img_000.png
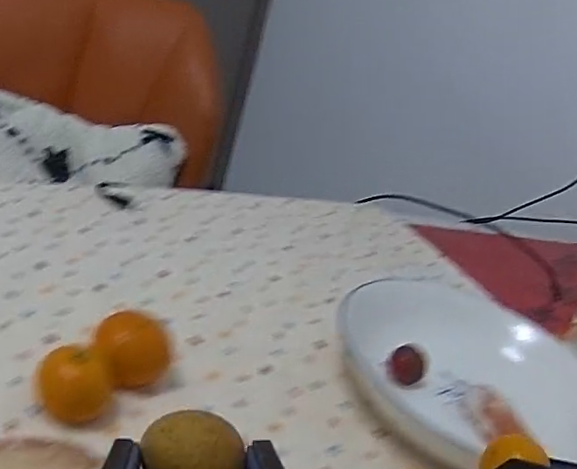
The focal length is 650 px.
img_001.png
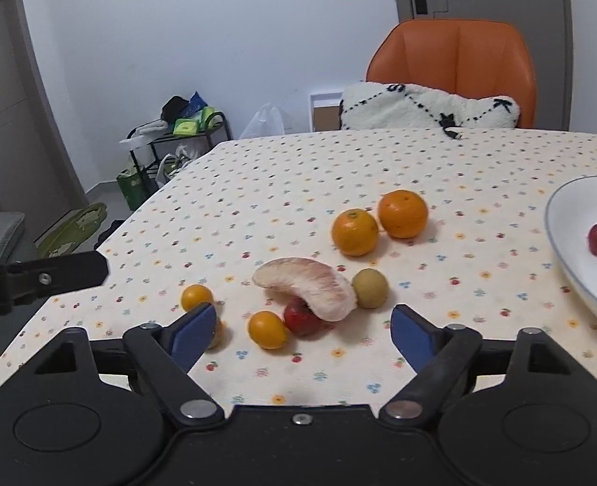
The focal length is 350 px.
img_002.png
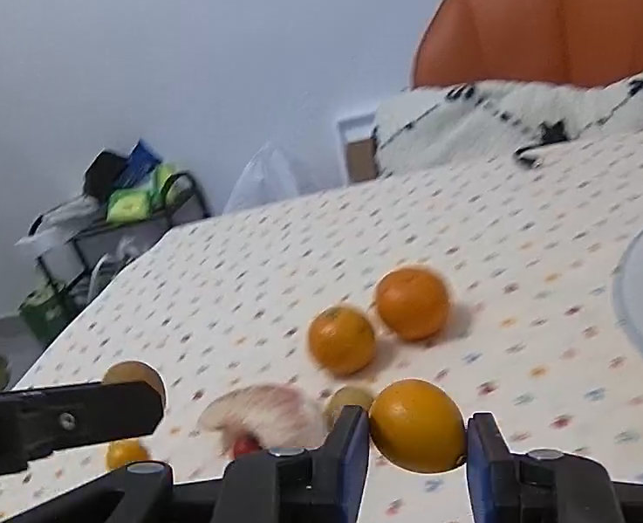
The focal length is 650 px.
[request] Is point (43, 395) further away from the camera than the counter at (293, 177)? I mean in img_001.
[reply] No.
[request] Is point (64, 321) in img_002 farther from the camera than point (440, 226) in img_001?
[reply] Yes.
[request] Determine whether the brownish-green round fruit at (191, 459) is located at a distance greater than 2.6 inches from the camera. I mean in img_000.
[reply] Yes.
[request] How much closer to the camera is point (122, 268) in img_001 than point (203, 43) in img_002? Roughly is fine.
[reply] 62 inches.
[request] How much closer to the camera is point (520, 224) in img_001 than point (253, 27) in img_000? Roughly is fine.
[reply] 66 inches.
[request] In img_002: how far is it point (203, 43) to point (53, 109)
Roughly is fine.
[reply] 26 inches.
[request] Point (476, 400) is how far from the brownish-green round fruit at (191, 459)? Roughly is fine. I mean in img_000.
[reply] 13 inches.
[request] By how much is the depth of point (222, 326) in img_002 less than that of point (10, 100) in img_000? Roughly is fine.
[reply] 15 inches.
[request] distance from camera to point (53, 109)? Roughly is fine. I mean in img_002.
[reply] 85 inches.
